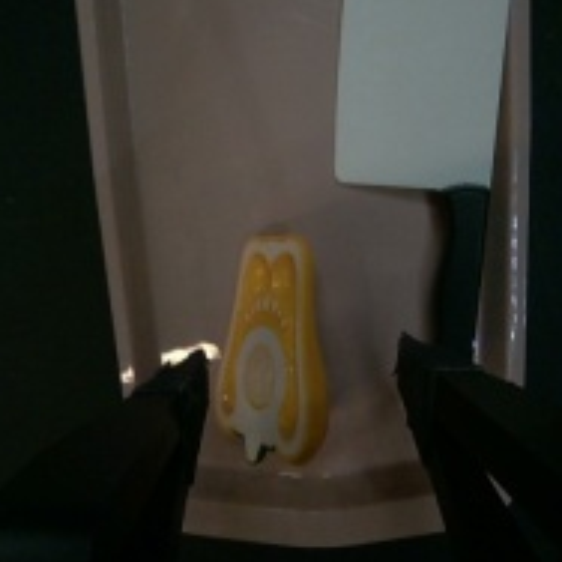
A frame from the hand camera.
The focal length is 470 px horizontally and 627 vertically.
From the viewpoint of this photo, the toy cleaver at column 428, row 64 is 176 millimeters away.
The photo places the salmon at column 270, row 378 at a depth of 174 millimeters.
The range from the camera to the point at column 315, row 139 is 190 millimeters.
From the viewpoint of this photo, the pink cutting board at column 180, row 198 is 202 millimeters away.
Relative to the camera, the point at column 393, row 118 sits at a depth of 181 millimeters.
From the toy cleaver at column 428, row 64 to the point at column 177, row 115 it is 101 millimeters.
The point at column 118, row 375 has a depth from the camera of 217 millimeters.
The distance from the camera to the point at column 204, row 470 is 199 millimeters.
